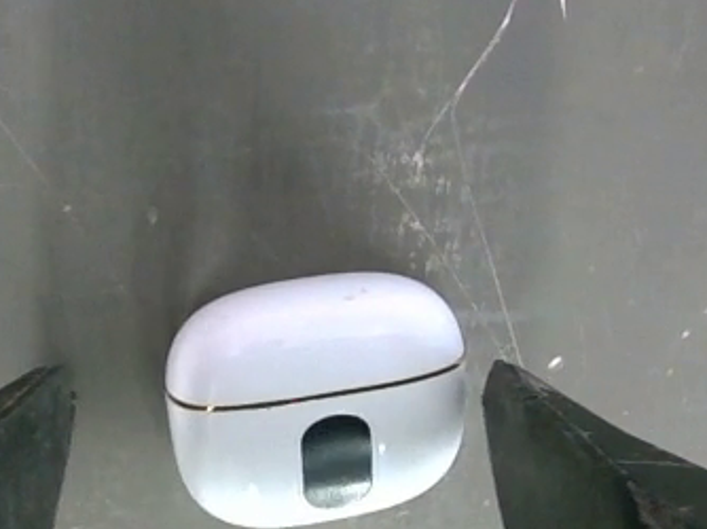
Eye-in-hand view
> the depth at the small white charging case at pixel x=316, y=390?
about 13.7cm
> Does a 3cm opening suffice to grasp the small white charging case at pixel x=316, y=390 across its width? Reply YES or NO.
NO
